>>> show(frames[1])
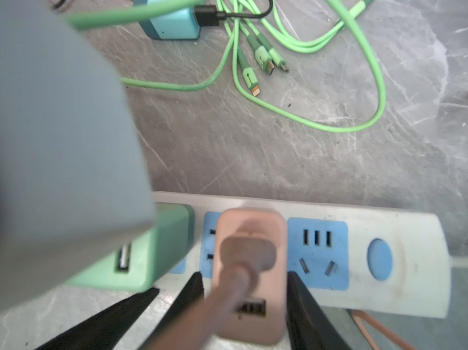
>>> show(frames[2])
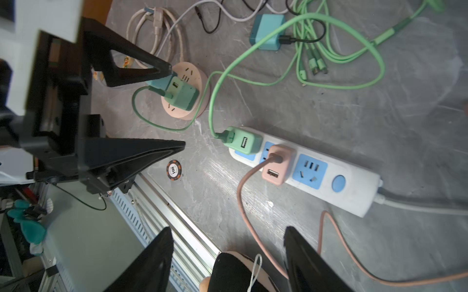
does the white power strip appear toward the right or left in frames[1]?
right
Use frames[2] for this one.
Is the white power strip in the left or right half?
right
